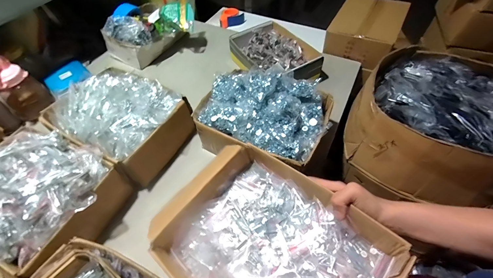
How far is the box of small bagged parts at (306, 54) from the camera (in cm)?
90.1
